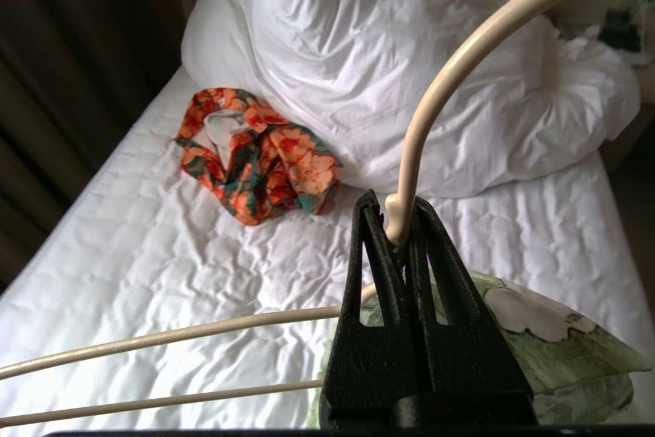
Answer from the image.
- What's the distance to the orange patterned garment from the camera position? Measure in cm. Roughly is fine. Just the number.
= 77
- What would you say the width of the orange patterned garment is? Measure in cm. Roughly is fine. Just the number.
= 23
